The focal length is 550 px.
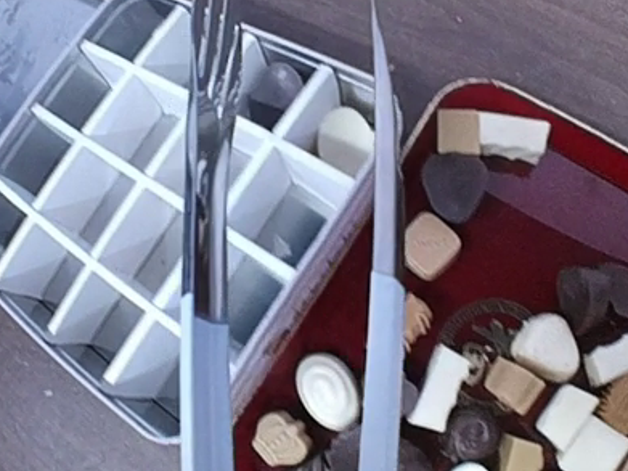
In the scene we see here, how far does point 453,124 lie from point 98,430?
24.3 cm

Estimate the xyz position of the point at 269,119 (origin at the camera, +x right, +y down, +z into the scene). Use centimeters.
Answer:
(-2.3, -5.8, 27.1)

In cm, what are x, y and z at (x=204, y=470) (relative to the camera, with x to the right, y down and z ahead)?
(-1.8, 3.9, 8.4)

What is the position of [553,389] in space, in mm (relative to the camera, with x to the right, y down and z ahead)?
(110, 71, 228)

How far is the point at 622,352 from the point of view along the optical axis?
215 mm

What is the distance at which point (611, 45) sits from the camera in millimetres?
278

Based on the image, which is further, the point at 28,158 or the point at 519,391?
the point at 28,158

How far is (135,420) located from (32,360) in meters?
0.11

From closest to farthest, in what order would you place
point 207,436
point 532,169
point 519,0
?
point 207,436 → point 532,169 → point 519,0

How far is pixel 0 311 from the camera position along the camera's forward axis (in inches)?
11.55

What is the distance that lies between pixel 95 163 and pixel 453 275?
18.9 centimetres

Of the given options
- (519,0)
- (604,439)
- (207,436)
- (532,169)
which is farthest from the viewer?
(519,0)

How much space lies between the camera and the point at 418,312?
0.24 meters

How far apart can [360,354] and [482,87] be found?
14.5 centimetres

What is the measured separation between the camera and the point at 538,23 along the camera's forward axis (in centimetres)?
28.9

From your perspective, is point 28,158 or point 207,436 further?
point 28,158

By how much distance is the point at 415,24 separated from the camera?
0.30 m

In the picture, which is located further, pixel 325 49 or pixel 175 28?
pixel 325 49

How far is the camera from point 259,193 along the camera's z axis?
0.815 ft

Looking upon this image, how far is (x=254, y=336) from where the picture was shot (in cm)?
20.8

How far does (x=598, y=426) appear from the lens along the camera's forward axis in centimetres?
20.7

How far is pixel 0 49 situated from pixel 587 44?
0.41 m

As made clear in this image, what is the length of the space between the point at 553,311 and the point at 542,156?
3.13 inches
